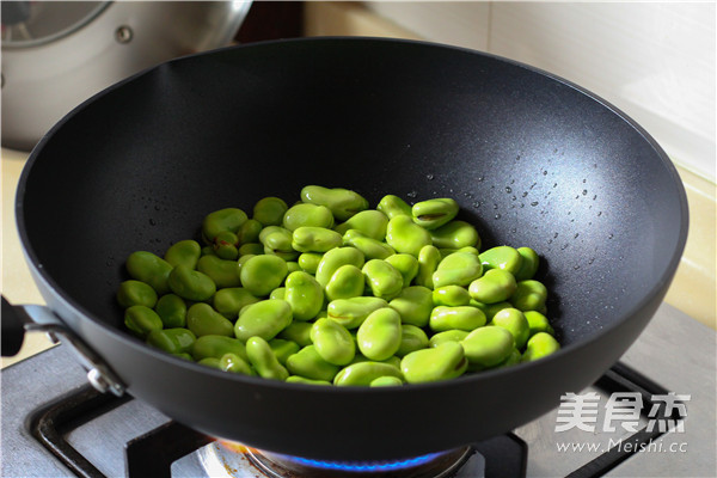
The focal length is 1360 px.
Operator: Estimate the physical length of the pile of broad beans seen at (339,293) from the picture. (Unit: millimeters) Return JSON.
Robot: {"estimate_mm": 202}
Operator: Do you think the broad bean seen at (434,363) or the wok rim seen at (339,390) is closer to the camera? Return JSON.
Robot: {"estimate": "wok rim"}
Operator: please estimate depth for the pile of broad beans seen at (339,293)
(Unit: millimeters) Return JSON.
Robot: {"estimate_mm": 643}
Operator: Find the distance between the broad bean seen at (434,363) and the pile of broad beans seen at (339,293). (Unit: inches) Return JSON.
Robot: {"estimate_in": 3.6}
